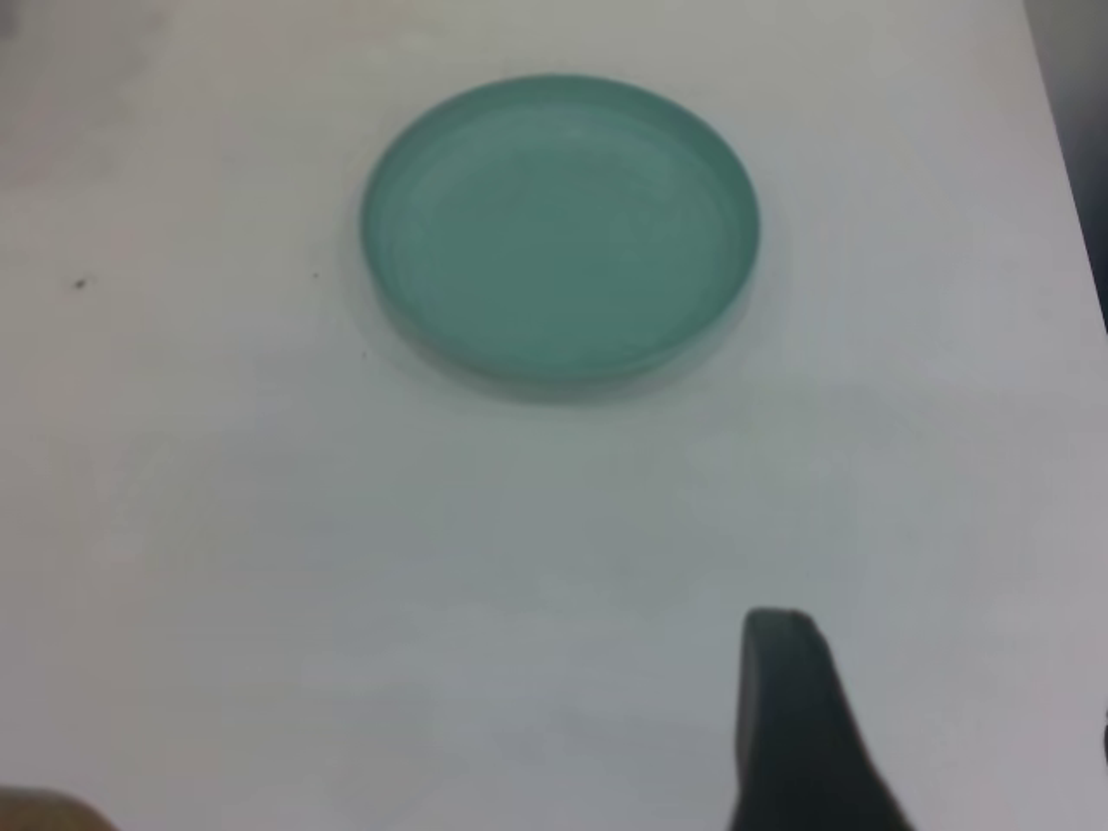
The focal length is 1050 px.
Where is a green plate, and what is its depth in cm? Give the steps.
Position in the image: (560, 224)
Opposite edges: (362, 228), (757, 228)
Apparent size = 757 - 362 = 395 px
Physical size ≈ 20.1 cm
Depth = focal length * physical size / apparent size = 1050 * 20.1 / 395 = 53.4 cm
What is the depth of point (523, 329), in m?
0.517
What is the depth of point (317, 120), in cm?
59.5
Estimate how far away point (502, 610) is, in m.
0.448
